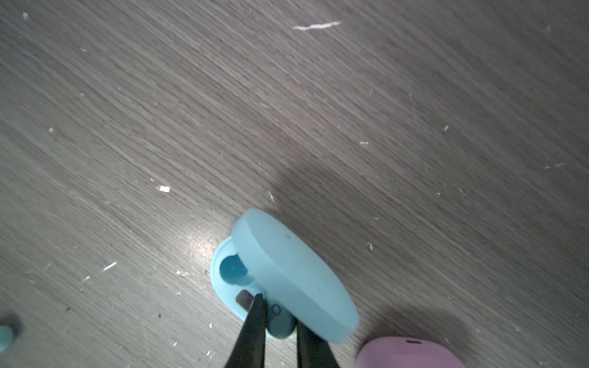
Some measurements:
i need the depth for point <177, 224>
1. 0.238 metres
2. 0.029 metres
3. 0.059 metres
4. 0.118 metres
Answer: 4.
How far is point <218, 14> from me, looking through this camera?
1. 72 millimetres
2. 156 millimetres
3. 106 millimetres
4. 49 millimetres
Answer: 3.
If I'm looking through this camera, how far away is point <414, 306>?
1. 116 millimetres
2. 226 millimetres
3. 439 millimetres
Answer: 1.
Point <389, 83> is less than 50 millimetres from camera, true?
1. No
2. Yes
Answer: 1.
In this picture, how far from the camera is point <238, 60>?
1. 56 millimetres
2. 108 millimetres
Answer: 2.
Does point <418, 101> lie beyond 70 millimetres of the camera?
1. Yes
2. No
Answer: 1.
